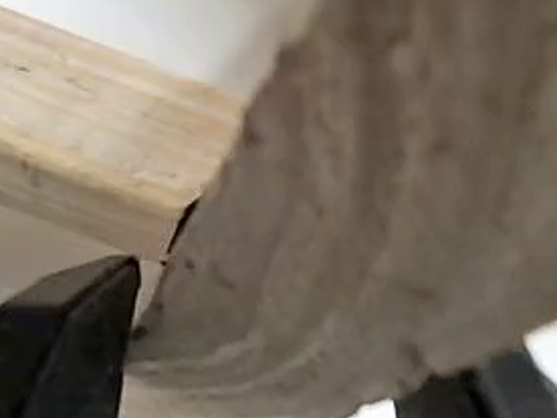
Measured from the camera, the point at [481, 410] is 63 mm away.
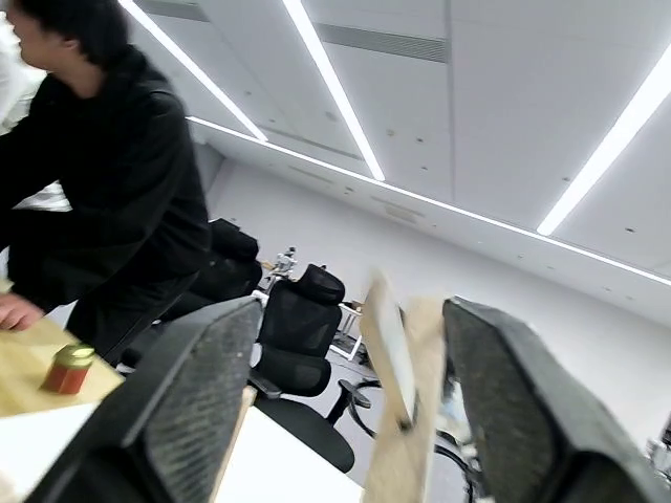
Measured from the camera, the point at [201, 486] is 65 mm away.
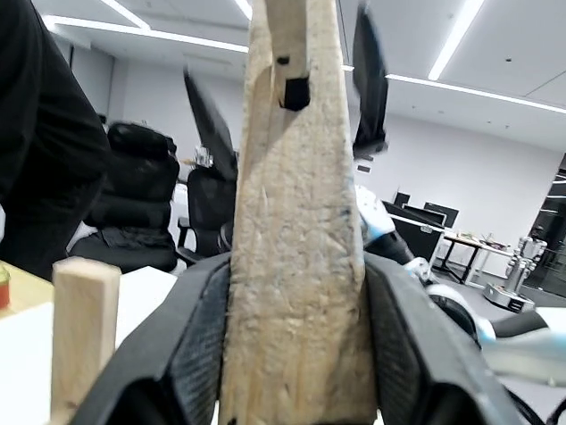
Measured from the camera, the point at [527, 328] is 284 mm away.
